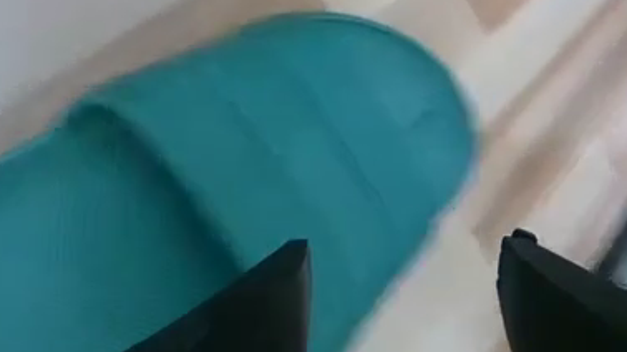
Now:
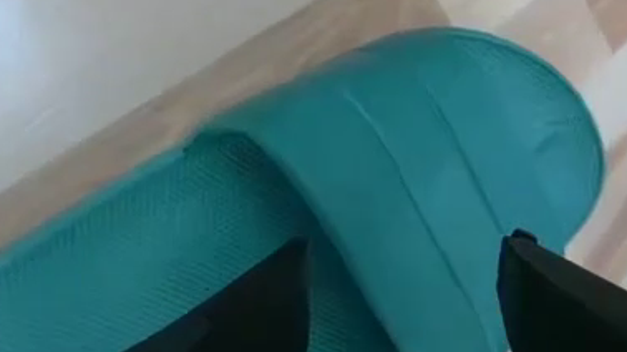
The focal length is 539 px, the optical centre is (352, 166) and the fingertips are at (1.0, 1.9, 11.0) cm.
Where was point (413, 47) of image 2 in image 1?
[287, 30]
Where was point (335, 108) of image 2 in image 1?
[202, 84]
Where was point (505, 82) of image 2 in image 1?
[375, 61]
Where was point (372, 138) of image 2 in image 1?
[235, 108]
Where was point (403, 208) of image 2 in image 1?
[273, 179]
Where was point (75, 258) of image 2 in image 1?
out of view
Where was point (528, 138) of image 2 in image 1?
[402, 113]
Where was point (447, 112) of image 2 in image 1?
[315, 89]
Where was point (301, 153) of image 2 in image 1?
[164, 123]
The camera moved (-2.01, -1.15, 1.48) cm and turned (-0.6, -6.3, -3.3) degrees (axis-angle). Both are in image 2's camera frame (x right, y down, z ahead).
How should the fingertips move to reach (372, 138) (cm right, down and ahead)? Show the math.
Same point in image 1: (235, 108)
Lens distortion: small
Corrected for the turn = (235, 108) rotated by (0.6, 6.3, 3.3) degrees = (299, 98)
Disparity in x = 299 − 372 = -73 px
Pixels from centre = 299 − 352 = -53 px
Depth = (focal length × move right − pixels from centre × move ahead) / disparity = (539 × (-2.01) − (-53) × 1.48) / (-73) = (-1083.39 − (-78.44)) / (-73) = -1004.95 / (-73) = 13.8 cm
Right of the camera = (x − centre x) × depth / focal length = (372 − 352) × 13.8 / 539 = 0.5 cm
Down from the camera = (y − centre y) × depth / focal length = (138 − 166) × 13.8 / 539 = -0.7 cm
Offset = (right, down, depth) − fingertips = (0.5, -0.7, 13.8) − (1.0, 1.9, 11.0) = (-0.5, -2.6, 2.8) cm
Would closing now pinch that exact spot? no
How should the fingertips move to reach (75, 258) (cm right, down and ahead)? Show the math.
Same point in image 1: out of view, so can't triangulate
Estimated depth ≈ 13.9 cm
Right of the camera = (x − centre x) × depth / focal length = (75 − 352) × 13.9 / 539 = -7.1 cm
Down from the camera = (y − centre y) × depth / focal length = (258 − 166) × 13.9 / 539 = 2.4 cm
Offset = (right, down, depth) − fingertips = (-7.1, 2.4, 13.9) − (1.0, 1.9, 11.0) = (-8.1, 0.5, 2.9) cm
Would closing now pinch that exact spot? no
